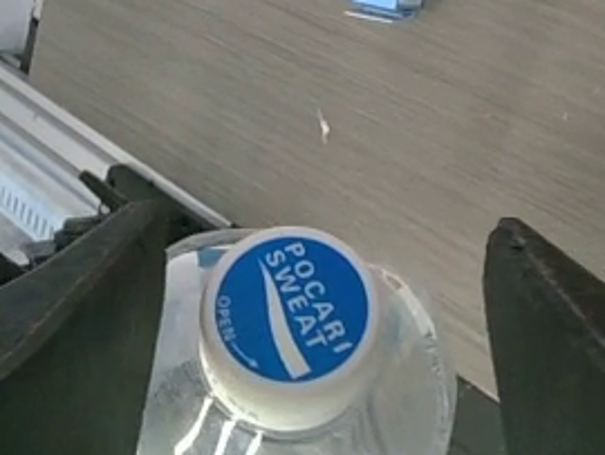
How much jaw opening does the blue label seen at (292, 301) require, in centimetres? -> 2.4 cm
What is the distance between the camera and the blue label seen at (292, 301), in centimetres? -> 14.1 cm
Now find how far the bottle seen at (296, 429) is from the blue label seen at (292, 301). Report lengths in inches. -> 0.8 in
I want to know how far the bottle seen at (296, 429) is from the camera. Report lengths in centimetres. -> 14.3 cm
